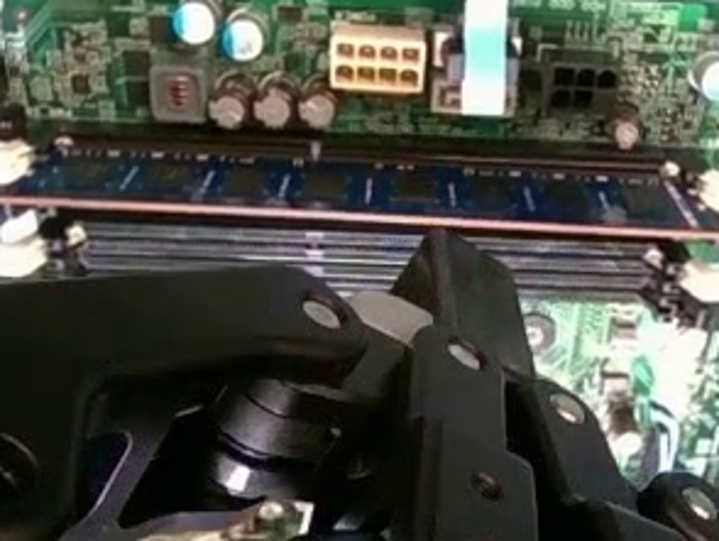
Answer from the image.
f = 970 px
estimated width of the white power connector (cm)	1.3
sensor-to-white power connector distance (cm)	18.9
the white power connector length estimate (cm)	1.9
